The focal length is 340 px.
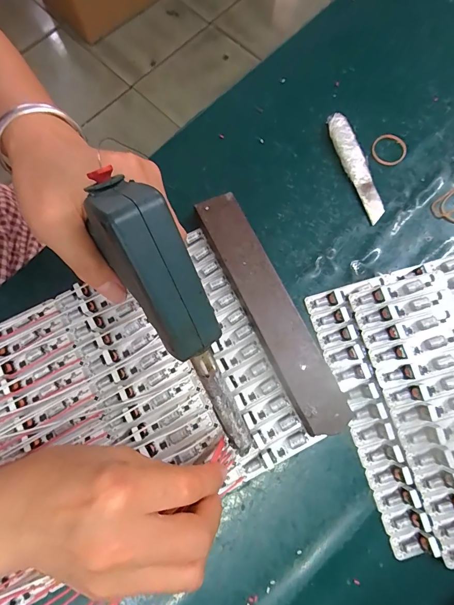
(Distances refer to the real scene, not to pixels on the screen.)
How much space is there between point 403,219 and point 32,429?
1.115 feet

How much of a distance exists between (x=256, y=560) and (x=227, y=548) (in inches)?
0.84

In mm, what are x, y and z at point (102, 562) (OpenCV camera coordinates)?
(-58, 122, 158)

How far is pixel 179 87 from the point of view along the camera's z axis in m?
1.373

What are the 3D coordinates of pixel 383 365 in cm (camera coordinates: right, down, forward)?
(11.8, 4.8, 25.3)

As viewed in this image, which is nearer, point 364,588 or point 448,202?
point 364,588

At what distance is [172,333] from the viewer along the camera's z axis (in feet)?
0.546

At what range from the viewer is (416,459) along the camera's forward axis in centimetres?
23.8

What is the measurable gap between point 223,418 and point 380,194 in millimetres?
237

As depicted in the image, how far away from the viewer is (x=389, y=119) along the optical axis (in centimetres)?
31.7

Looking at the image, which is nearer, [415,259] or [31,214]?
[31,214]

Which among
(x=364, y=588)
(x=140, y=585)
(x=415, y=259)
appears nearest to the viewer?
(x=140, y=585)

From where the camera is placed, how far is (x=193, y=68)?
4.350 feet

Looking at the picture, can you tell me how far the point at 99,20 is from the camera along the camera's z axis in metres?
1.177

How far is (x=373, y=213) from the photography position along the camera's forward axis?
293 mm

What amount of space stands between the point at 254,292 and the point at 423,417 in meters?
0.149

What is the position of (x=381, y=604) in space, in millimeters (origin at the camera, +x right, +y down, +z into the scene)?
(104, 203, 226)

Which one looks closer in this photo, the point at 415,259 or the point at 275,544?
the point at 275,544

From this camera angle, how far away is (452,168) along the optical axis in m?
0.306

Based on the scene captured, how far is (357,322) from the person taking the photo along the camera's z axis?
26.5cm

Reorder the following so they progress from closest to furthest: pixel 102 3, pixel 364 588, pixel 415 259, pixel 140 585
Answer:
1. pixel 140 585
2. pixel 364 588
3. pixel 415 259
4. pixel 102 3

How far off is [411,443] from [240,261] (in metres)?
0.182
